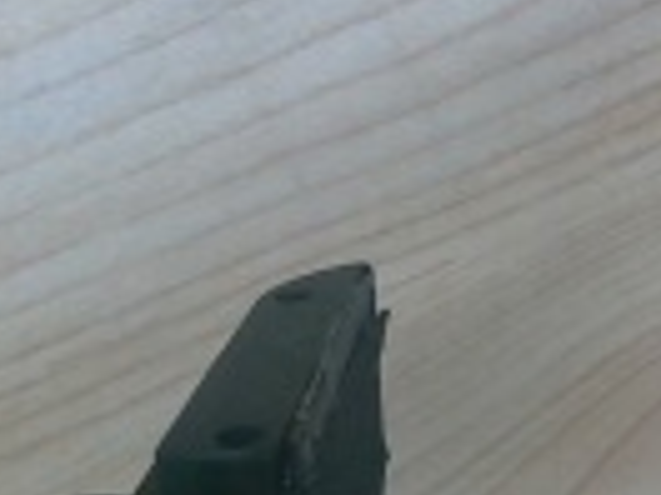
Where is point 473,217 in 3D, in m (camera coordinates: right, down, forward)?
(0.021, -0.004, 0.161)

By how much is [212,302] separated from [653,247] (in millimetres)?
66

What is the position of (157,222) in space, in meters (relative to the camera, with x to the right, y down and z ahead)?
(-0.025, -0.003, 0.171)

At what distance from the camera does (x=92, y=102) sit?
0.573ft

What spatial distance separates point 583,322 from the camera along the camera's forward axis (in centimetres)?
15.6

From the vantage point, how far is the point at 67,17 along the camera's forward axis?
0.18 meters

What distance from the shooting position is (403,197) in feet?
0.54

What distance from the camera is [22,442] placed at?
172mm

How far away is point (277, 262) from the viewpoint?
167 mm

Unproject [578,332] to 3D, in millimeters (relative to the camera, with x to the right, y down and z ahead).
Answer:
(36, 12, 156)

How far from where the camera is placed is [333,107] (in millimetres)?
167

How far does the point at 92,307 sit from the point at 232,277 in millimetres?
22

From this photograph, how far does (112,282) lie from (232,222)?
0.02m

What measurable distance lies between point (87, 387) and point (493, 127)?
2.83 inches

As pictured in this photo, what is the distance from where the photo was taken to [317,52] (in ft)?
0.55

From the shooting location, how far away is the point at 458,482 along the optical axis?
0.519 feet
